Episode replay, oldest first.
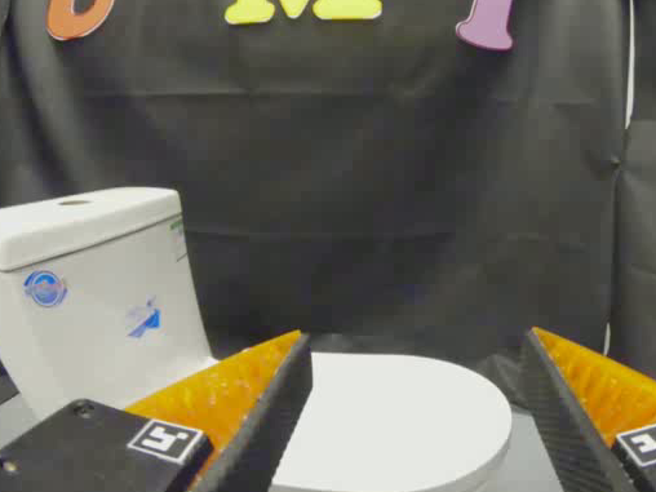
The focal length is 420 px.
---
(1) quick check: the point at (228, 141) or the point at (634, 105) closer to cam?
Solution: the point at (634, 105)
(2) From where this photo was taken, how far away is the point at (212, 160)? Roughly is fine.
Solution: around 85 cm
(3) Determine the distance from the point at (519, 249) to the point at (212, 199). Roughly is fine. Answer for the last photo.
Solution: around 69 cm
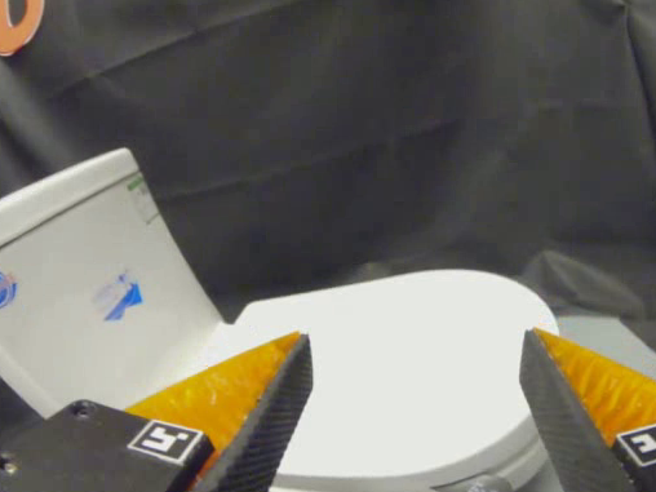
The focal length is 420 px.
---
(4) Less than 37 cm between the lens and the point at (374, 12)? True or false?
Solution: false
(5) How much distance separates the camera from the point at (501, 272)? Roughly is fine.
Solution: around 87 cm
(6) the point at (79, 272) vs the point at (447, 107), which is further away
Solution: the point at (447, 107)
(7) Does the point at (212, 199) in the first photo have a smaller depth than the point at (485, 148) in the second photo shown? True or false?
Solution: false
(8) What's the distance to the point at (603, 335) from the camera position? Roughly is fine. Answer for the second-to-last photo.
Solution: around 76 cm
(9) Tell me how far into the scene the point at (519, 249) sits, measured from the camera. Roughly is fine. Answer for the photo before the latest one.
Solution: around 85 cm
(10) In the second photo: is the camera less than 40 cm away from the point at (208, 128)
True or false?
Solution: false
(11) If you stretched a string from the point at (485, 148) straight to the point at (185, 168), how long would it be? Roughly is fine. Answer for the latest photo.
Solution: around 63 cm
